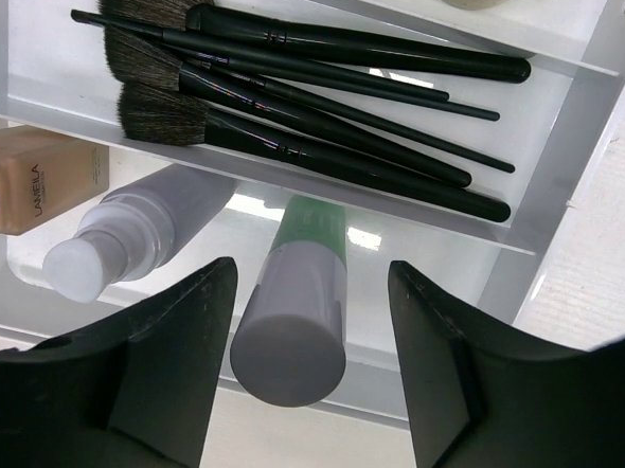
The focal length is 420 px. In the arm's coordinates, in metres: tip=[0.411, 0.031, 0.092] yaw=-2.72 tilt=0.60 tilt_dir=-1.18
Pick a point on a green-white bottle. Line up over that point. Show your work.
Green-white bottle: pixel (287, 354)
Going straight down, the gripper lands at: (312, 267)
Offset right in the picture: about -0.006 m
Offset up in the picture: about -0.003 m
Picture right, in the arm's axes = (cos(yaw), sin(yaw)) = (cos(-2.72), sin(-2.72)) = (-0.912, -0.409)
Picture up, in the arm's axes = (-sin(yaw), cos(yaw)) = (0.409, -0.912)
Move = offset right * picture right + offset up * picture up = -0.006 * (-0.912, -0.409) + (-0.003) * (0.409, -0.912) = (0.004, 0.005) m
Goal = tip + move = (0.411, 0.031) + (0.004, 0.005) = (0.415, 0.036) m
Distance to move = sqrt(0.004^2 + 0.005^2) = 0.006 m
Lined up before the move (within 0.02 m)? 0.006 < 0.02, so yes
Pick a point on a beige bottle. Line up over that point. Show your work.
Beige bottle: pixel (48, 172)
Going straight down, the gripper lands at: (312, 267)
Offset right in the picture: about -0.105 m
Offset up in the picture: about 0.031 m
Picture right, in the arm's axes = (cos(yaw), sin(yaw)) = (cos(-2.72), sin(-2.72)) = (-0.912, -0.409)
Picture up, in the arm's axes = (-sin(yaw), cos(yaw)) = (0.409, -0.912)
Move = offset right * picture right + offset up * picture up = -0.105 * (-0.912, -0.409) + 0.031 * (0.409, -0.912) = (0.108, 0.015) m
Goal = tip + move = (0.411, 0.031) + (0.108, 0.015) = (0.519, 0.046) m
Distance to move = sqrt(0.108^2 + 0.015^2) = 0.109 m
Lined up before the move (within 0.02 m)? 0.109 >= 0.02, so no
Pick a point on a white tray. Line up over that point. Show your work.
White tray: pixel (587, 29)
Going straight down, the gripper lands at: (312, 267)
Offset right in the picture: about 0.122 m
Offset up in the picture: about 0.090 m
Picture right, in the arm's axes = (cos(yaw), sin(yaw)) = (cos(-2.72), sin(-2.72)) = (-0.912, -0.409)
Picture up, in the arm's axes = (-sin(yaw), cos(yaw)) = (0.409, -0.912)
Move = offset right * picture right + offset up * picture up = 0.122 * (-0.912, -0.409) + 0.090 * (0.409, -0.912) = (-0.074, -0.132) m
Goal = tip + move = (0.411, 0.031) + (-0.074, -0.132) = (0.337, -0.101) m
Distance to move = sqrt((-0.074)^2 + (-0.132)^2) = 0.151 m
Lined up before the move (within 0.02 m)? 0.151 >= 0.02, so no
